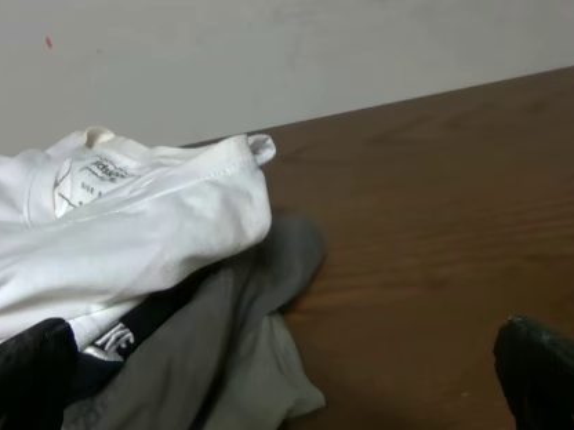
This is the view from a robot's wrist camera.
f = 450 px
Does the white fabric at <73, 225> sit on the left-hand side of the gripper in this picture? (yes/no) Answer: Yes.
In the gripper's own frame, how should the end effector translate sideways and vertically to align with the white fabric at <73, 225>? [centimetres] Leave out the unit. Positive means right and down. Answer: (-11.4, 5.4)
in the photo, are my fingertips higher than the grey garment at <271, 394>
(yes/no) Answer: Yes.
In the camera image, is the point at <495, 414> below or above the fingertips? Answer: Below.
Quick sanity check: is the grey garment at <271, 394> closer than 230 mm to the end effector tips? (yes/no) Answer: Yes.
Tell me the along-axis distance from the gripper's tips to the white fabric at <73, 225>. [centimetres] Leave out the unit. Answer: 13.4
